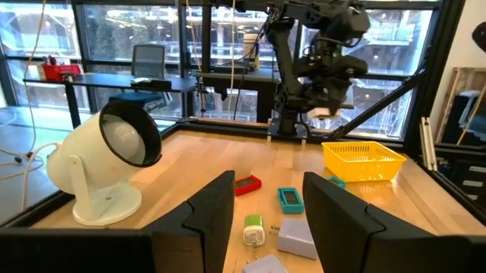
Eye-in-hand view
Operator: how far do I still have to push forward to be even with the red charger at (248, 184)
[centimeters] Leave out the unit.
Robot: 33.3
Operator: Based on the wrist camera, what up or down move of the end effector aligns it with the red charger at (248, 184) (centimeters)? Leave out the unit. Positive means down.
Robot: 19.7
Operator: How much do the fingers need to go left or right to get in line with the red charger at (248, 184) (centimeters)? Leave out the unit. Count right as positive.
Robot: -0.5
